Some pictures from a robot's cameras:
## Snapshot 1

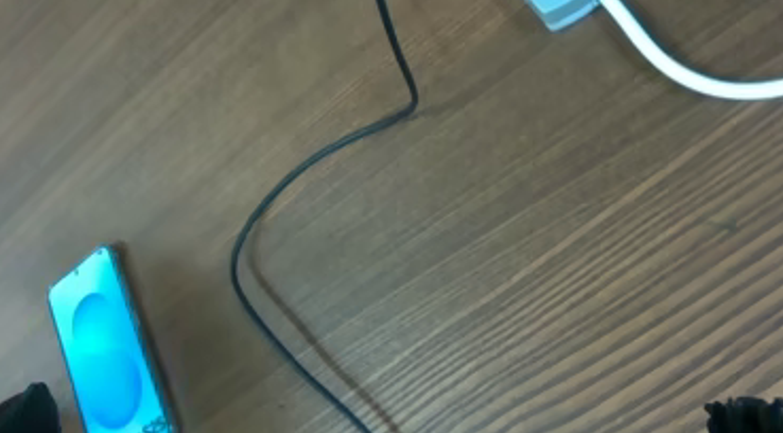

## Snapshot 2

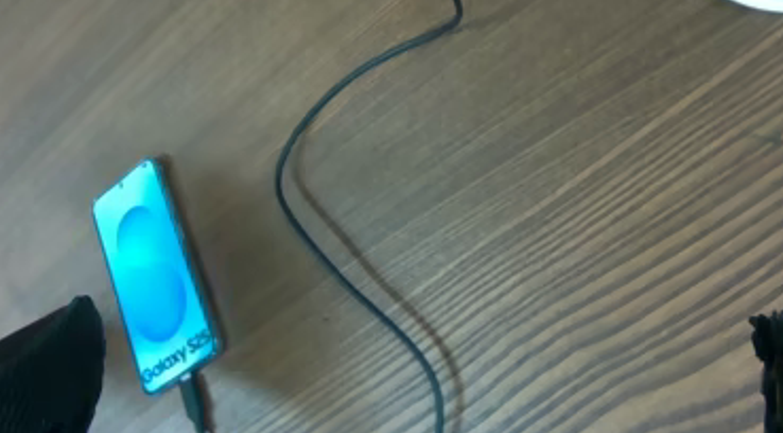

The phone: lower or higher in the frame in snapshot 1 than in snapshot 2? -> lower
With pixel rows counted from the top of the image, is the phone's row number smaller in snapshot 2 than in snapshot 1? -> yes
